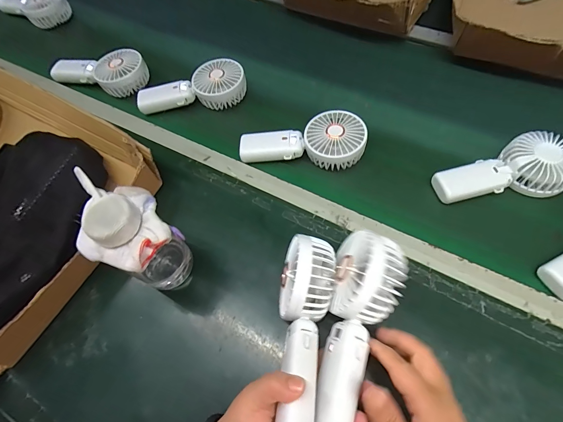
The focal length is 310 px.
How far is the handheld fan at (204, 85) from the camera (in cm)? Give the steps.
Opposite edges: (137, 107), (245, 76)
True span ≈ 19.5 cm
Span in the image = √((245 − 137)² + (107 − 76)²) = 112 px
Depth = focal length × true span / span in the image = 310 × 19.5 / 112 = 54.0 cm
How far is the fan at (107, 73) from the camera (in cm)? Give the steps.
Opposite edges: (51, 77), (145, 61)
True span ≈ 17.8 cm
Span in the image = √((145 − 51)² + (77 − 61)²) = 95 px
Depth = focal length × true span / span in the image = 310 × 17.8 / 95 = 58.1 cm
